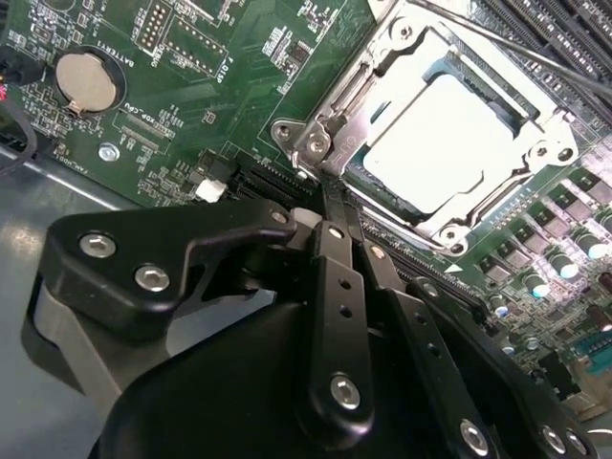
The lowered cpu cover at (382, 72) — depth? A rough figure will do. Approx. 13 centimeters.
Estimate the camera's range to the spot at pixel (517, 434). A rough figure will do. Approx. 8 centimeters.
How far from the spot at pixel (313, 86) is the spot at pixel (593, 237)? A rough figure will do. Approx. 14 centimeters.
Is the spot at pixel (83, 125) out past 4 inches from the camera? Yes.
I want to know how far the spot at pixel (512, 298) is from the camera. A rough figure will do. Approx. 19 centimeters.
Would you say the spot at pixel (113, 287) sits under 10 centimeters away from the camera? Yes.
